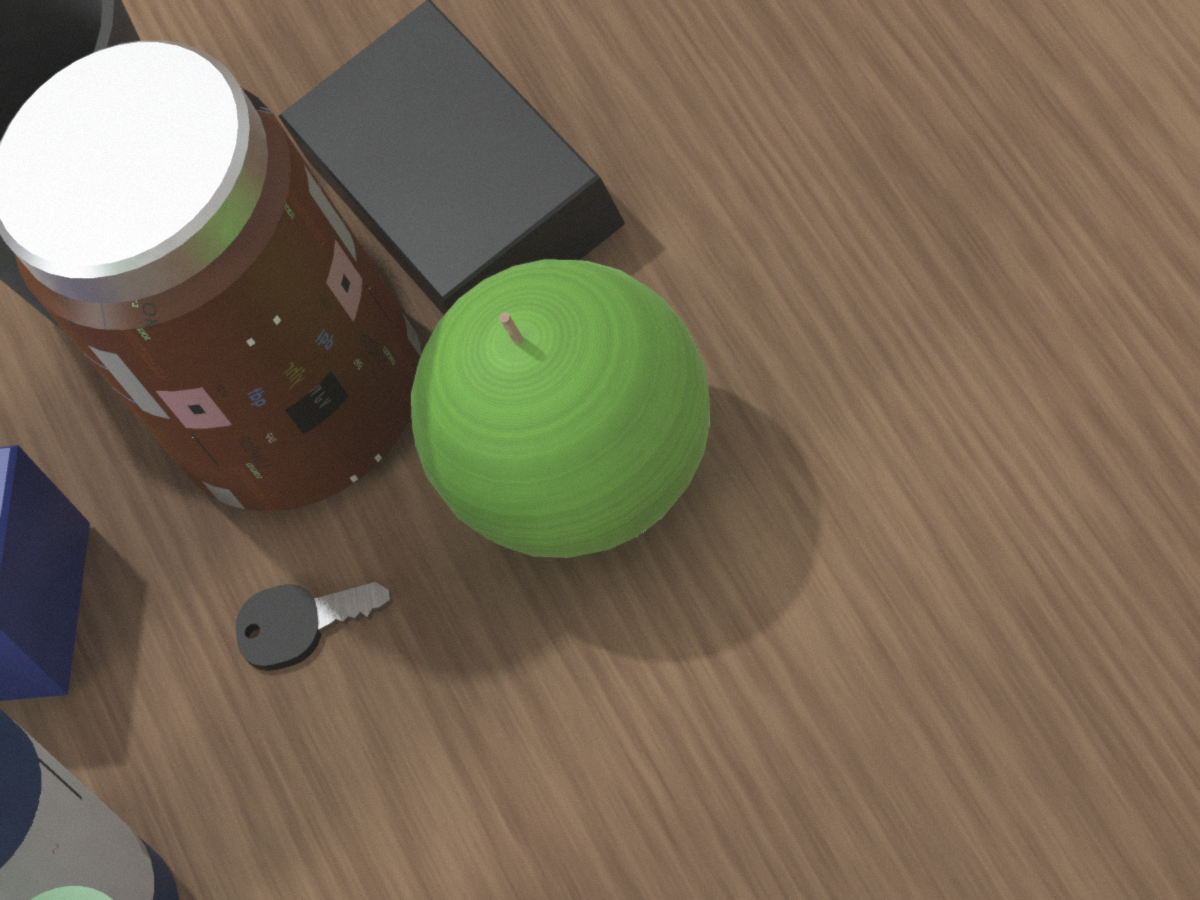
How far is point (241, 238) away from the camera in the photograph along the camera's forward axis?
2.420 feet

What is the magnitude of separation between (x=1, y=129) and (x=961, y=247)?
250 mm

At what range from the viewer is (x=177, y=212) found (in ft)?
2.380

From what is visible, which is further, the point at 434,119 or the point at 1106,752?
the point at 434,119

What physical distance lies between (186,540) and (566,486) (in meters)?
0.127

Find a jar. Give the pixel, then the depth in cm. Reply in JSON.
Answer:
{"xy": [206, 274], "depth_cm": 73.6}

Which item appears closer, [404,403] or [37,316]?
[404,403]

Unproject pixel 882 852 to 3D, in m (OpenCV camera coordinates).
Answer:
(0.062, 0.089, 0.732)

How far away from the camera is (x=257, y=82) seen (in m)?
0.889

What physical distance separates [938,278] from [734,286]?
51 mm

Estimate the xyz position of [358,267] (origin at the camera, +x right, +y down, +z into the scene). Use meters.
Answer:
(-0.057, -0.043, 0.785)

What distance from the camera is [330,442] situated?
2.609 ft

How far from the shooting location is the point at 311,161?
861 millimetres

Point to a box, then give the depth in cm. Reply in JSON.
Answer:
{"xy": [448, 160], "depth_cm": 82.8}

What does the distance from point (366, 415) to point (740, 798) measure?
5.25 inches

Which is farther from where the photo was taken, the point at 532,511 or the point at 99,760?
the point at 99,760

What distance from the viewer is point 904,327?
79.4cm

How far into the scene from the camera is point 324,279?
765 millimetres

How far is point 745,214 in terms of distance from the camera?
0.823 m
